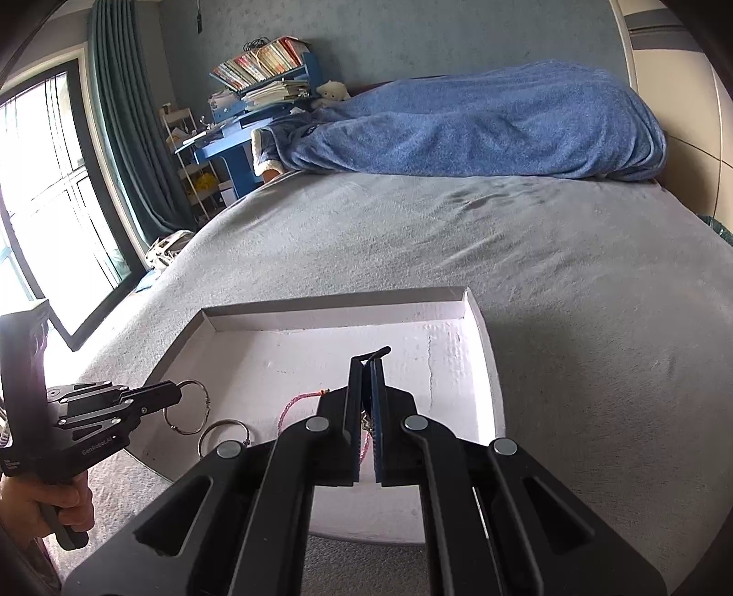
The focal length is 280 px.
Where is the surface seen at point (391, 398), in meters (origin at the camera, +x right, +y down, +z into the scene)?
(0.010, 0.034, 0.094)

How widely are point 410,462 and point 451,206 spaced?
18.32 inches

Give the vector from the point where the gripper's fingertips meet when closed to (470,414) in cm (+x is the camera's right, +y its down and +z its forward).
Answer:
(7.2, 4.0, 4.1)

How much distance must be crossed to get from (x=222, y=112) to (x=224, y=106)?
0.05 metres

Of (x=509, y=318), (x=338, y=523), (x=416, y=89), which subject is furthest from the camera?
(x=416, y=89)

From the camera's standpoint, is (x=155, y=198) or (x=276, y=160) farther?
(x=155, y=198)

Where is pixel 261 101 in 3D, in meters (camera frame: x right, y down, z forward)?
(-0.445, -0.877, 0.949)

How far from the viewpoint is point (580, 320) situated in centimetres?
20.9

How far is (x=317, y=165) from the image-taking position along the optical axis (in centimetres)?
83.9

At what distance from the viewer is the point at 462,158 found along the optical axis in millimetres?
672

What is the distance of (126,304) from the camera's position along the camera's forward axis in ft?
4.42

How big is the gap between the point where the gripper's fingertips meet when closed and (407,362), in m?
0.10

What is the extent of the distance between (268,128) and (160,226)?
4.015 ft

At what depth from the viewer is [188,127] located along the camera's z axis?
5.036 ft

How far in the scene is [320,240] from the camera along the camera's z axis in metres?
0.45

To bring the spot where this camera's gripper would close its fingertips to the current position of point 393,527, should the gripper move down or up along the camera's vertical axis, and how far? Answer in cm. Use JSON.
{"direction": "down", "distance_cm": 9.3}

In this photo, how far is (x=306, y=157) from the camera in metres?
0.83

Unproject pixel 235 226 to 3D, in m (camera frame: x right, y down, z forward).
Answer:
(-0.298, -0.175, 0.595)

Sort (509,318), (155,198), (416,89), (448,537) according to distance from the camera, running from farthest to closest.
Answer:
(155,198) → (416,89) → (509,318) → (448,537)

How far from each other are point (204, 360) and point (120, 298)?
1957 mm

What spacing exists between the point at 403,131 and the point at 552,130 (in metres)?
0.45

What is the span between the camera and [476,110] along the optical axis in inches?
25.85

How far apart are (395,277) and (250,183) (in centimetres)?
181.6

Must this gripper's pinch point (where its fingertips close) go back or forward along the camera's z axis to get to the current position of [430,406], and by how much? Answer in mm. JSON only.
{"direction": "forward", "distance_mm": 54}

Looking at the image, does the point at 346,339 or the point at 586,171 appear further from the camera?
the point at 586,171

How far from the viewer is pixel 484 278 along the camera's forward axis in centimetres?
29.2
